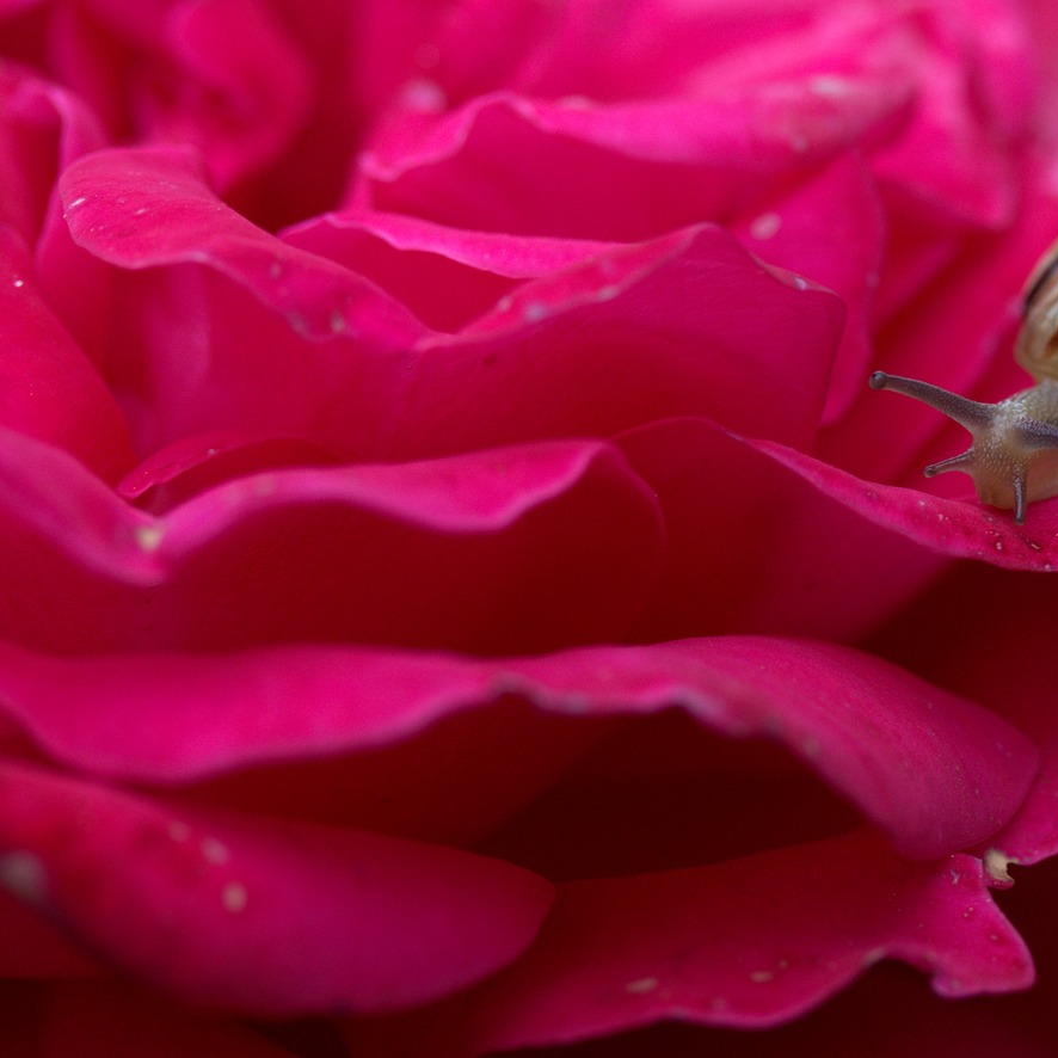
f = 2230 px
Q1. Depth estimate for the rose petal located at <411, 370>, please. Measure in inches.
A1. 4.4in.

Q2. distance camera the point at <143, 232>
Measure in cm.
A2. 11.1cm.

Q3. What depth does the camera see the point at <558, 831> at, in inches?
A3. 4.9in.

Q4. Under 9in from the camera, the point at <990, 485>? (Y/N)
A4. Y.

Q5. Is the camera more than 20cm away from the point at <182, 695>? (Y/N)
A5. N.

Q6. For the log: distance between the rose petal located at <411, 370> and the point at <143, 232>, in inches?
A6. 0.6in.

